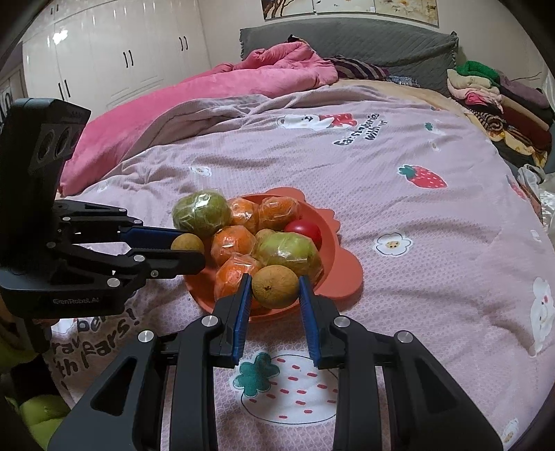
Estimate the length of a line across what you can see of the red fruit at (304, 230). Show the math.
True size ≈ 3.3 cm
Opposite edges: (290, 222), (321, 239)
Size in the image = sqrt((321 - 290)^2 + (239 - 222)^2) = 35 px
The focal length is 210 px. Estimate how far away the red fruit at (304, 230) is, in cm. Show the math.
Distance = focal length * true size / size in the image = 210 * 3.3 / 35 = 19.8 cm
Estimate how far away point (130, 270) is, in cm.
9.4
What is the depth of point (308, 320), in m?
0.086
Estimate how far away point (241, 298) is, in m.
0.095
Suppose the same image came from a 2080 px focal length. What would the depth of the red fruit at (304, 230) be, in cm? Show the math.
Distance = focal length * true size / size in the image = 2080 * 3.3 / 35 = 196.1 cm
